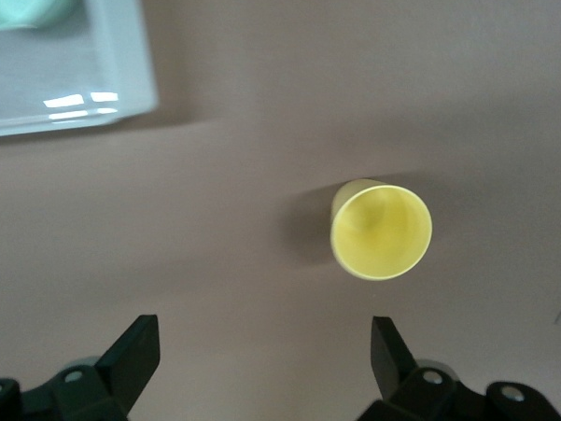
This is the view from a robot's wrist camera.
Measured at the fingertips, my distance to the mint-green bowl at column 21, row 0 is 35.7 cm.
The arm brings its fingertips to the yellow cup by translating the gripper 10.2 cm to the right, 2.4 cm up and 19.3 cm forward.
